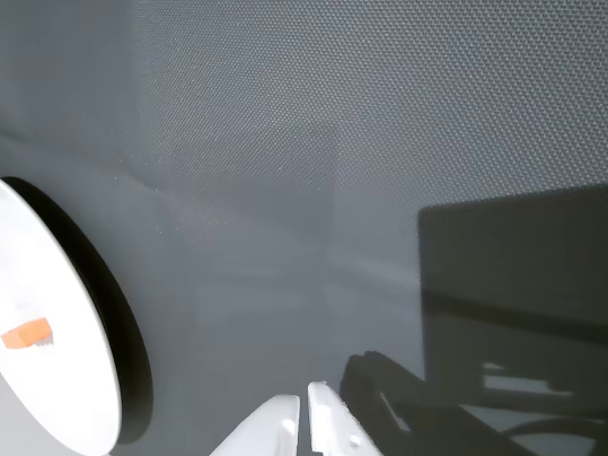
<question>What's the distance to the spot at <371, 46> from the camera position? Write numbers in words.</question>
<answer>Ninety-eight millimetres</answer>
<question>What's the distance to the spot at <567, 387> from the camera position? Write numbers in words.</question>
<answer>Ninety-five millimetres</answer>
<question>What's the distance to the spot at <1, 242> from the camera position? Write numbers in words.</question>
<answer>Two hundred thirty-nine millimetres</answer>
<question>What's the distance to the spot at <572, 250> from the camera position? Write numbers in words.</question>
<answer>Eighty-nine millimetres</answer>
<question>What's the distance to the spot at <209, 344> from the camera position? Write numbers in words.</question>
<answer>One hundred sixty-two millimetres</answer>
